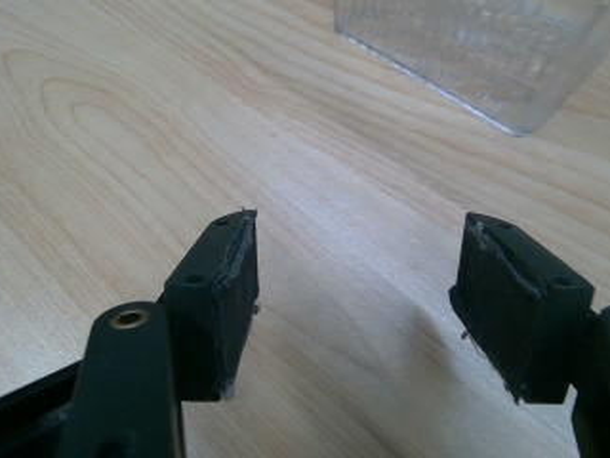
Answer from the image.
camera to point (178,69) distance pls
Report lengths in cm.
Depth: 17.6 cm.

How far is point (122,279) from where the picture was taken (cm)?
Estimated at 12.8 cm.

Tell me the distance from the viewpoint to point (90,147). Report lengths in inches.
6.1 in from the camera.

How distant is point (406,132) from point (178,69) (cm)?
roughly 9.9 cm

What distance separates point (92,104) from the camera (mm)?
Estimated at 168 mm.

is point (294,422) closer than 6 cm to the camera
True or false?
false

